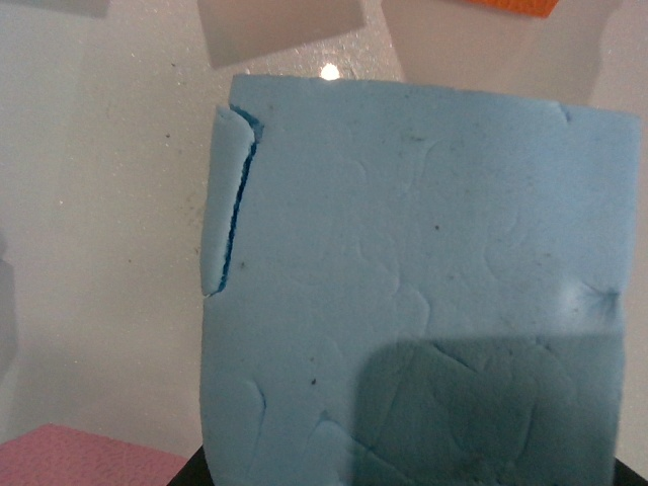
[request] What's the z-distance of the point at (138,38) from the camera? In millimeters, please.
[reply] 159
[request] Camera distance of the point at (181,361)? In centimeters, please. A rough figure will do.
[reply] 15
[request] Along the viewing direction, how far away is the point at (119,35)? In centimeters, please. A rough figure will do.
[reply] 16
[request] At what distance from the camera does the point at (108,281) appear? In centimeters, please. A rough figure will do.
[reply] 16
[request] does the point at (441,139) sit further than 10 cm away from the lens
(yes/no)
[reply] no
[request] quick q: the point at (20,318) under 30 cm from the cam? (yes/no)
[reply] yes
